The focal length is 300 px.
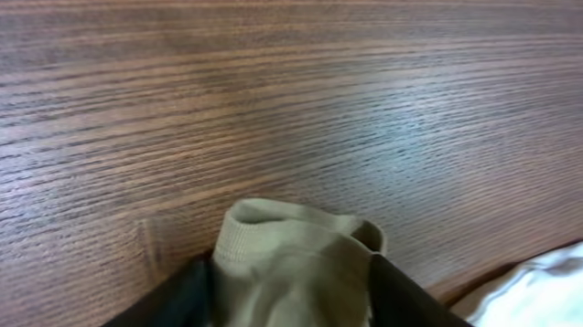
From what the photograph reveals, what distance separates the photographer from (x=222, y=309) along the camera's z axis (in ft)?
0.33

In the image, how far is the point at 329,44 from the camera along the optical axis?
0.12m

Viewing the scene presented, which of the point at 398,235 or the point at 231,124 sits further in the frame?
the point at 398,235

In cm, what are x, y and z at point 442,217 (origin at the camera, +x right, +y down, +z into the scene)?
(7.6, 2.7, 14.8)

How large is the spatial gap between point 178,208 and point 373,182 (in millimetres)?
81

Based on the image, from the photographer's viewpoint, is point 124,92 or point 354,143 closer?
point 124,92

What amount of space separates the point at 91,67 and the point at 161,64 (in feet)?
0.07

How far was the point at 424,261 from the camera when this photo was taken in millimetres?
145

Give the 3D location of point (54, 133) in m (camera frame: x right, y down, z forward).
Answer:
(-0.070, -0.009, 0.086)

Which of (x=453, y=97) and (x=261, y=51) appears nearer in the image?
(x=261, y=51)

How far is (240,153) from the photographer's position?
107 mm

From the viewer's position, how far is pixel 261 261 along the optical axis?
100 millimetres

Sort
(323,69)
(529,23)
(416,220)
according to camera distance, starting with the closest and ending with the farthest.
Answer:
(323,69), (416,220), (529,23)

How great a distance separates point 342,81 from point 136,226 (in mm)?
93

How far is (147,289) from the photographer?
9.8 cm

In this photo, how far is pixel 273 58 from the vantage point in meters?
0.11

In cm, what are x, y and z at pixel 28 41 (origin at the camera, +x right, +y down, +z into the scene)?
(-7.4, -3.4, 8.3)

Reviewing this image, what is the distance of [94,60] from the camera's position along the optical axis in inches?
3.51

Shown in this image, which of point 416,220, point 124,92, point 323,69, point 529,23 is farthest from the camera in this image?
point 529,23

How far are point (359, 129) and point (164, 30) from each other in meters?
0.08

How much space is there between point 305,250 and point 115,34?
93 millimetres

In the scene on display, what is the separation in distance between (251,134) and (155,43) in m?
0.04

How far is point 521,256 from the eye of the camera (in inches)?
6.88
